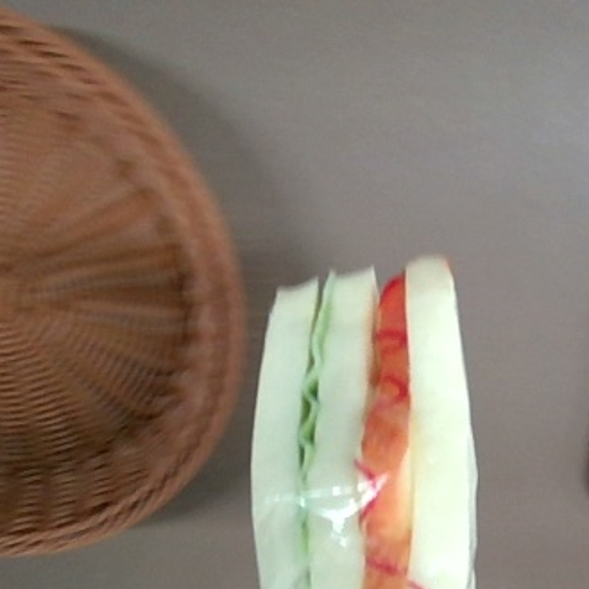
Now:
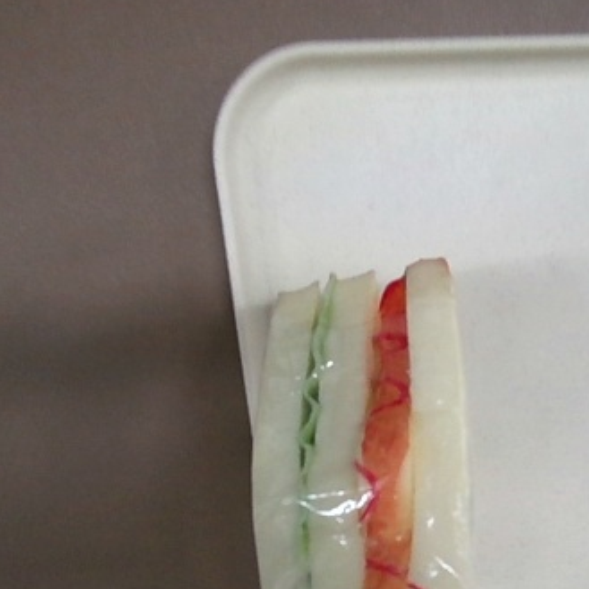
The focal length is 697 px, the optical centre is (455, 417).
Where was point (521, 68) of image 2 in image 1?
out of view
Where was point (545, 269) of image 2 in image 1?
out of view
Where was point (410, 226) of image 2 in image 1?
out of view
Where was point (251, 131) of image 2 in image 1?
out of view
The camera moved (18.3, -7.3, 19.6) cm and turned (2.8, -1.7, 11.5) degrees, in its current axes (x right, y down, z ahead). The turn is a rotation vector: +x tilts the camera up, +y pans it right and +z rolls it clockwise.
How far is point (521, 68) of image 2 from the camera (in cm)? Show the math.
In image 1: out of view, so can't triangulate
Estimated depth ≈ 23.2 cm
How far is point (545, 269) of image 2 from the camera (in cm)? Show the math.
In image 1: out of view, so can't triangulate
Estimated depth ≈ 25.1 cm
